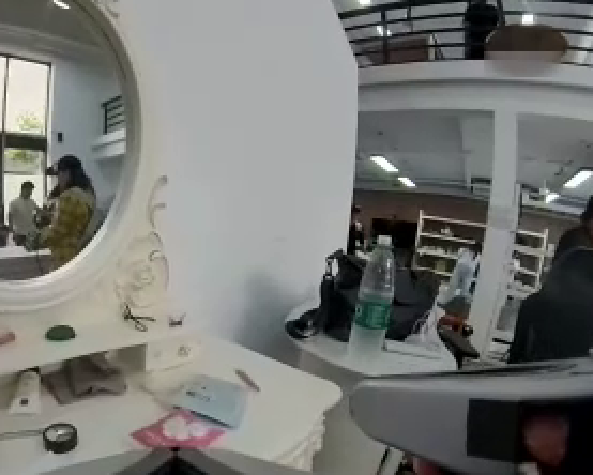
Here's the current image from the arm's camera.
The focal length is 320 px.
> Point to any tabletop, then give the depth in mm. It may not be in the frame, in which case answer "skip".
(287, 403), 555 millimetres
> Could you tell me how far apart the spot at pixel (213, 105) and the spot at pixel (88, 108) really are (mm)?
348 millimetres.
